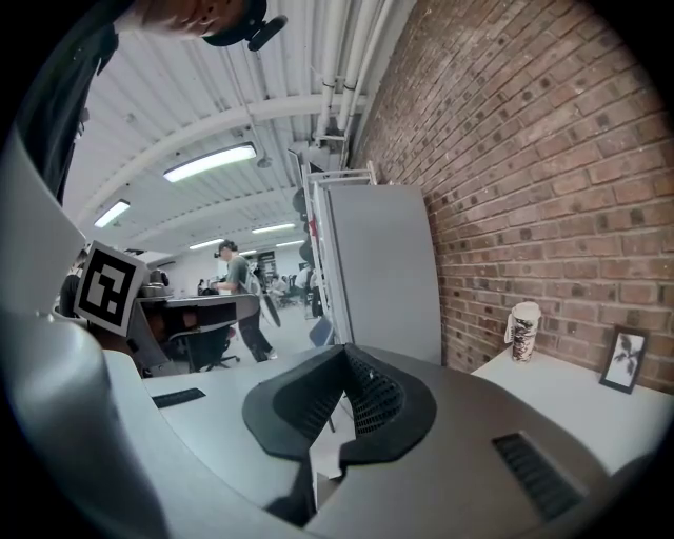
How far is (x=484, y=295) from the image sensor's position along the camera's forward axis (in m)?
0.529

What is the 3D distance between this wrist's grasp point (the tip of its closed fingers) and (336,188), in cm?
67.8

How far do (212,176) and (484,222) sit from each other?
3306 mm

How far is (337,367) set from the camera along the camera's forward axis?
0.095 meters

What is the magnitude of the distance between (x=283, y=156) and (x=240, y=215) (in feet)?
6.647

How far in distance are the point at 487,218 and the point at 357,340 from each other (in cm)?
73.2

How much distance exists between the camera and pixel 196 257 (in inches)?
133.26

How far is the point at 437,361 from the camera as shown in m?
0.745

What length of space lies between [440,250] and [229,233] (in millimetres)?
4332

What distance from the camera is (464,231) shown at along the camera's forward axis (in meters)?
0.591

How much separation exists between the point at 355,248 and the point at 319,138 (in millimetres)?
1539

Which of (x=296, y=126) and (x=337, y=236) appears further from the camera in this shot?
(x=296, y=126)

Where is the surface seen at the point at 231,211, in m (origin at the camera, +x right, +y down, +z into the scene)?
(-2.527, -1.296, 3.029)

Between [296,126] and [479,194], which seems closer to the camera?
[479,194]

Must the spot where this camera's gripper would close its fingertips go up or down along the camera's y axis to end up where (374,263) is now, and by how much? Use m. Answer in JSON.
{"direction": "up", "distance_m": 0.074}

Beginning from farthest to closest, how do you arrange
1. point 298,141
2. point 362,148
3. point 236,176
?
point 236,176, point 298,141, point 362,148

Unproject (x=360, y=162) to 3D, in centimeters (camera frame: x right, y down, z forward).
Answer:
(19.9, -122.1, 162.6)

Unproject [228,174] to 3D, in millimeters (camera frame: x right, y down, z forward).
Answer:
(-1861, -1524, 2007)

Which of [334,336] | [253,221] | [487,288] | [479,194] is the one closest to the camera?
[479,194]

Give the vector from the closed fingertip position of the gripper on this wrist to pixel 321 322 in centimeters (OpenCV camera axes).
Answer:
(-14.4, 32.5, 96.3)

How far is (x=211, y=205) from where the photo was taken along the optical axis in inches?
108.09

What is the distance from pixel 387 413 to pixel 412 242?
744 mm

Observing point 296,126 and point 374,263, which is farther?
point 296,126

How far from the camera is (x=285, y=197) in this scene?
3059 millimetres

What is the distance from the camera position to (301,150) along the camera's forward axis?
168.1 cm

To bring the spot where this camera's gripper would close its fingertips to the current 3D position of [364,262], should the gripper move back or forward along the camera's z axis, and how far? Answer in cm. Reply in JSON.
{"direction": "forward", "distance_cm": 56.5}

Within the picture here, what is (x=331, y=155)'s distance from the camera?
1.738m
